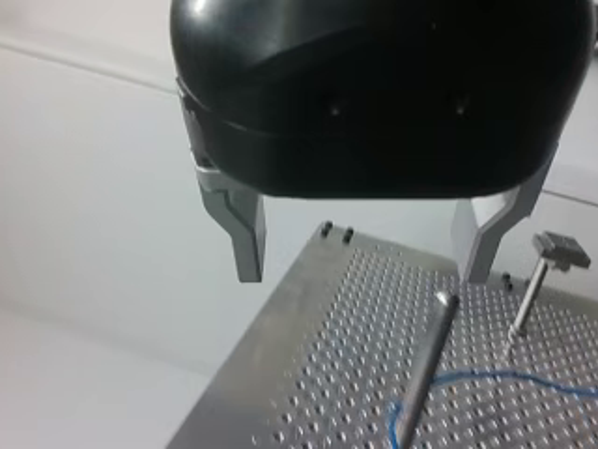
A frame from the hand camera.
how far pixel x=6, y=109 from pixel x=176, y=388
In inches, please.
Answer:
Close to 30.7 in.
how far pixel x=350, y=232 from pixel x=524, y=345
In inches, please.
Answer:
Close to 10.6 in.
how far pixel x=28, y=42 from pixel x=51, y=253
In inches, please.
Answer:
Close to 20.0 in.
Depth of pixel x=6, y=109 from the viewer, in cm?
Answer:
About 137.8 cm from the camera.
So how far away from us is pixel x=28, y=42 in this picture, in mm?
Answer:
I'd estimate 1338 mm.
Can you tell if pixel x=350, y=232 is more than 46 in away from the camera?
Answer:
no
